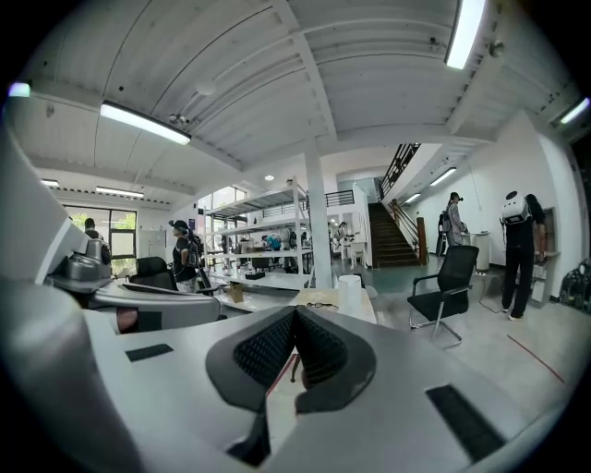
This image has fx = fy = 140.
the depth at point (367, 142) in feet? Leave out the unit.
5.9
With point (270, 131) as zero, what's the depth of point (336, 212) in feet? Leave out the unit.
16.6
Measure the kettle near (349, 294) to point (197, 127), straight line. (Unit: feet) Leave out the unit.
8.7
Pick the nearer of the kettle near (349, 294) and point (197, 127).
kettle near (349, 294)
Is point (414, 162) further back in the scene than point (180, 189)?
no
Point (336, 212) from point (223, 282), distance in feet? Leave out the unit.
19.3
